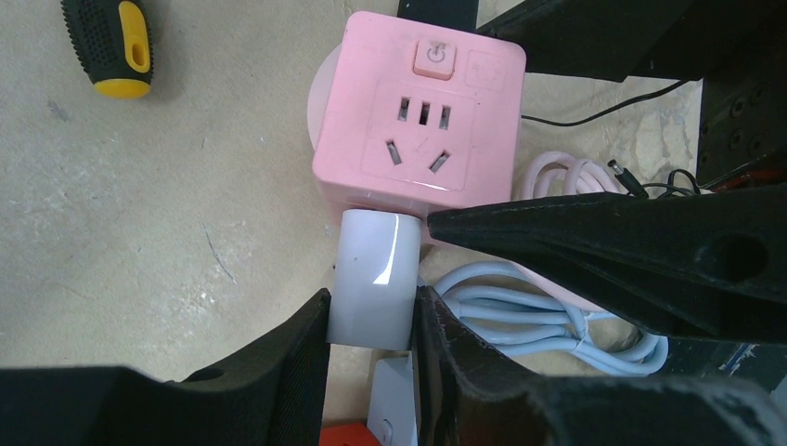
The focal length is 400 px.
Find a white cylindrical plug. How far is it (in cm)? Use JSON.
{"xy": [372, 296], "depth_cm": 12.0}
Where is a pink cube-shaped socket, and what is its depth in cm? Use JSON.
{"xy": [414, 157], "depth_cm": 11.6}
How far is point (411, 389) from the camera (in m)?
0.208
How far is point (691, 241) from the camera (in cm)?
7.0
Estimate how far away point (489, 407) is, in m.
0.045
